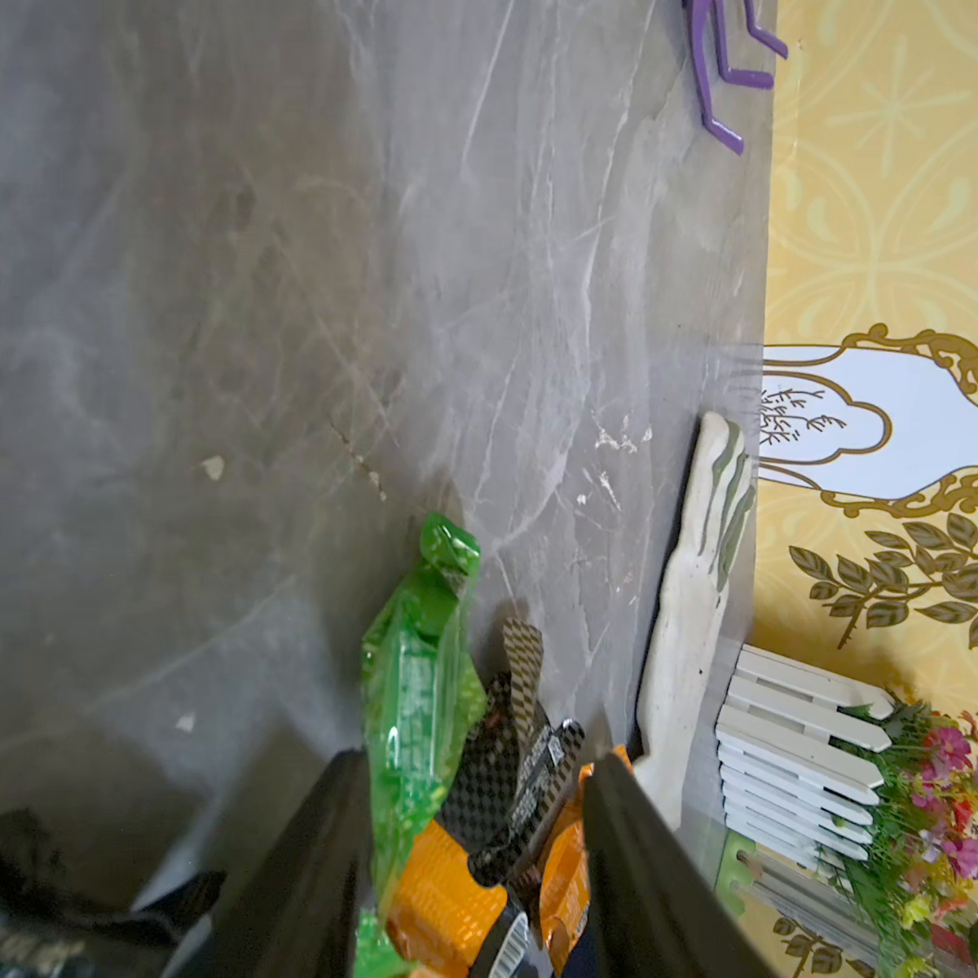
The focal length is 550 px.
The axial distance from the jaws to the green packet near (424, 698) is 0.028 metres.
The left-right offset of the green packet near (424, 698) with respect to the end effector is 0.010 metres to the left.
